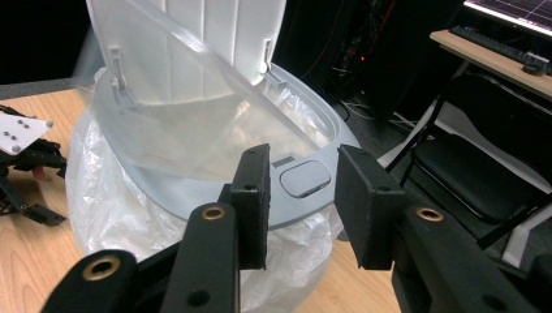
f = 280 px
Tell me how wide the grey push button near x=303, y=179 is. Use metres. 0.021 m
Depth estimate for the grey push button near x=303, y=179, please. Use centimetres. 18.8 cm
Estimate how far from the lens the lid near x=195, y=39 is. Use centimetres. 23.8 cm
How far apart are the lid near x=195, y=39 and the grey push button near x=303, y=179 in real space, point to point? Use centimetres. 15.1 cm
